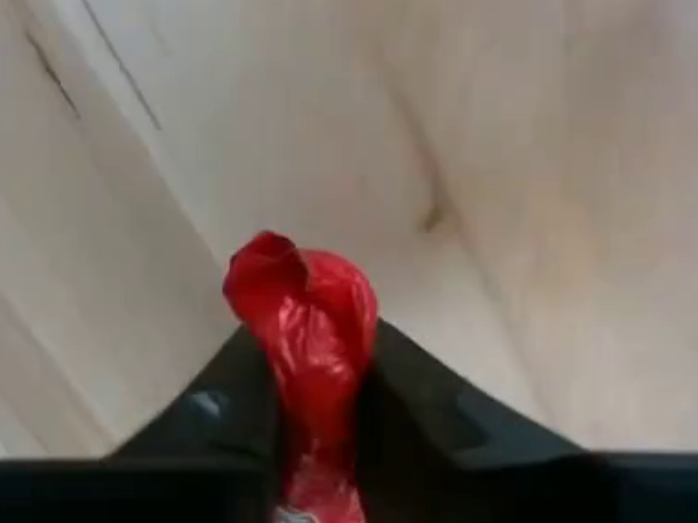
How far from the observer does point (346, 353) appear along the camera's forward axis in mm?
86

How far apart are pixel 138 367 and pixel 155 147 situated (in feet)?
0.158

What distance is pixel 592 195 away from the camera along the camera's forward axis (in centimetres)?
11.4

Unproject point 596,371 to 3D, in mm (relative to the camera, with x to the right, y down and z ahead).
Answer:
(48, 22, 127)

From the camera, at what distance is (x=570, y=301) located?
0.399 ft

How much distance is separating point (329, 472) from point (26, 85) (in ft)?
0.283

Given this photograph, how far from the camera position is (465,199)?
0.114 m

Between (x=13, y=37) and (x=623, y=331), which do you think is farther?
(x=623, y=331)

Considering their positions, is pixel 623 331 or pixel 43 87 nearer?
pixel 43 87

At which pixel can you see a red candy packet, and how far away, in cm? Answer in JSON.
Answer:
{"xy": [309, 329], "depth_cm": 8.5}

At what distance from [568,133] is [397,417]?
63mm

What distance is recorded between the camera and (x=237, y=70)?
0.340ft

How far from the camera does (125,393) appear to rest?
0.127m

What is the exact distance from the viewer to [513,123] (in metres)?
0.109

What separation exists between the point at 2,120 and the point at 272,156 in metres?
0.052

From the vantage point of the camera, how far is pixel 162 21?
10.0 centimetres

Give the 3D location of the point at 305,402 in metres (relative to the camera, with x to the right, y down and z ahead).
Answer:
(-0.006, 0.020, 0.085)
